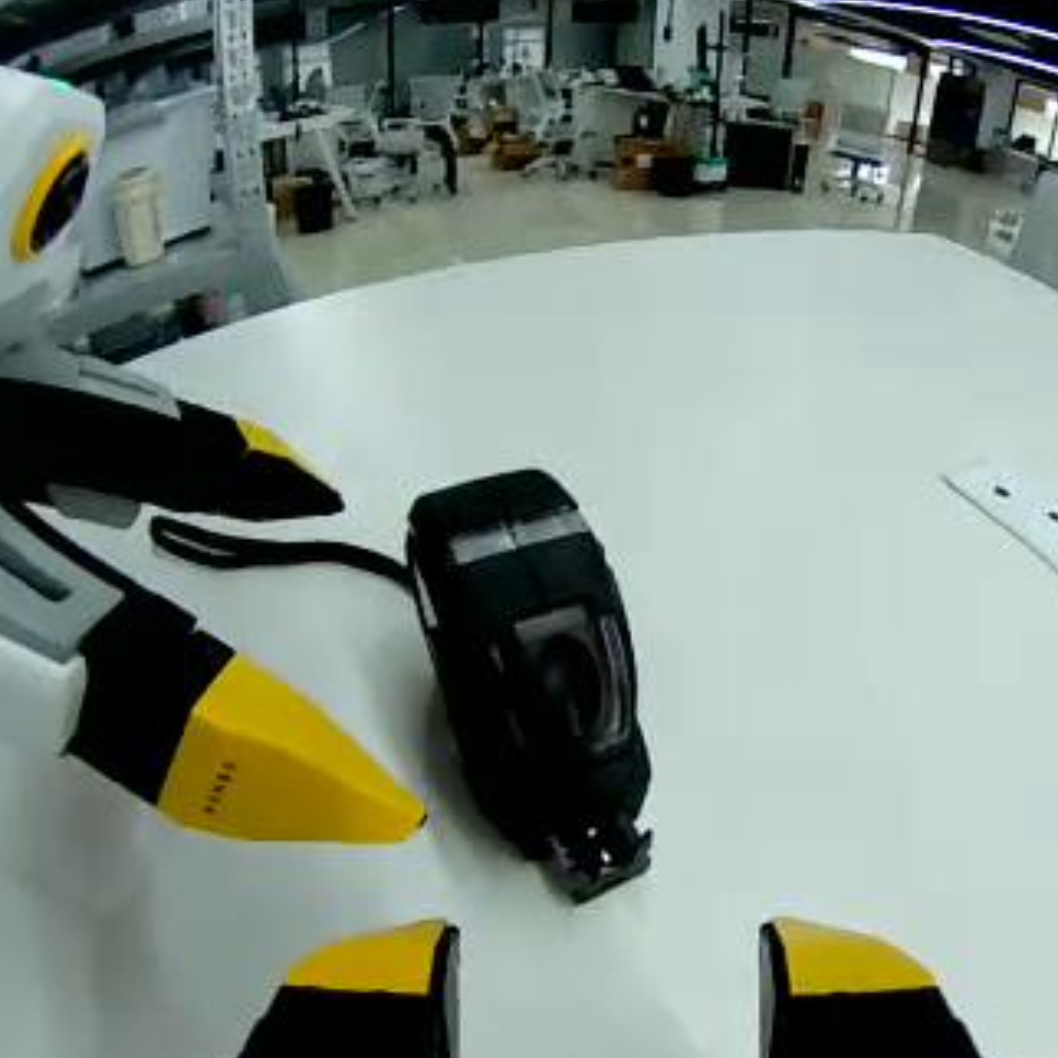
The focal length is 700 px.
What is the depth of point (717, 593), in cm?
27.3
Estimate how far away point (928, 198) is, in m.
4.257
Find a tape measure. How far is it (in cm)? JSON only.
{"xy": [533, 652], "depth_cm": 15.8}
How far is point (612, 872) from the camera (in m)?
0.177
